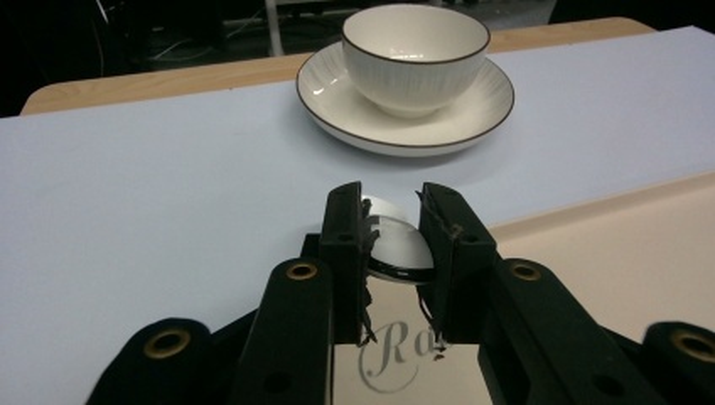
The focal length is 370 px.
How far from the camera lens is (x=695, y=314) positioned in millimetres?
201

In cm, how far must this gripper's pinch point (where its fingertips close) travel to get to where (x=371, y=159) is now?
17.8

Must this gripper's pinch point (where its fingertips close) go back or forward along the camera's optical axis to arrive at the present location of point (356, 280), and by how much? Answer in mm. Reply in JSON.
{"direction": "back", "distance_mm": 37}

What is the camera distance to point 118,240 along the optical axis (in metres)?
0.23

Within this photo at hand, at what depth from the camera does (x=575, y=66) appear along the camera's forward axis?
39.9cm

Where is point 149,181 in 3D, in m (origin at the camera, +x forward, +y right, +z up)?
(0.267, -0.153, 0.016)

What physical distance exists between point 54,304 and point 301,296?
0.697ft

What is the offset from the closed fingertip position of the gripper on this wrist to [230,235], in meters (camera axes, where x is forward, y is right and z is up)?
(0.121, -0.091, -0.013)

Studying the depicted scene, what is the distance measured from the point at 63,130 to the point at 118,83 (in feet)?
0.37

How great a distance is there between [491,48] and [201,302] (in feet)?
1.47

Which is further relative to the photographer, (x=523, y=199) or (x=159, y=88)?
(x=159, y=88)

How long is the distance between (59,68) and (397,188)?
134.3cm

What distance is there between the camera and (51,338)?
7.40 inches

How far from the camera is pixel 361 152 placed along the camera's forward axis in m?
0.29

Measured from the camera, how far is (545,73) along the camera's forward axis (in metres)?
0.39

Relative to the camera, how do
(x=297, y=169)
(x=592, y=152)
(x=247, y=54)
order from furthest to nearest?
(x=247, y=54) → (x=592, y=152) → (x=297, y=169)

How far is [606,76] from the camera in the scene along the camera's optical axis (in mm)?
385

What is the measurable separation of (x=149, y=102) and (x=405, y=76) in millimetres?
242

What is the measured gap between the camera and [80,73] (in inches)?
45.48

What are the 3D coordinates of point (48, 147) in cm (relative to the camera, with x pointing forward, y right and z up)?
(29.1, -24.8, 4.4)

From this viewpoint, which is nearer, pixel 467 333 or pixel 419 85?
pixel 467 333

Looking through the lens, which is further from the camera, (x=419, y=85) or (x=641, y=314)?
(x=419, y=85)

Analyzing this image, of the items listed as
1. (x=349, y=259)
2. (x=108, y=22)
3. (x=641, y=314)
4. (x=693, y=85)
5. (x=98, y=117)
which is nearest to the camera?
(x=349, y=259)

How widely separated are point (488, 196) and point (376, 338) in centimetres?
13.5

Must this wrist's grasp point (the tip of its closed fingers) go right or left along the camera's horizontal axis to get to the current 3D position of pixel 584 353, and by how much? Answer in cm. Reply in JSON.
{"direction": "right", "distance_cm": 2.3}

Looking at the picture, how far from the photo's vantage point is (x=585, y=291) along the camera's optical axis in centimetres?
20.9

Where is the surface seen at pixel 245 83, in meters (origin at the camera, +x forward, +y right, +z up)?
(0.400, -0.123, 0.131)
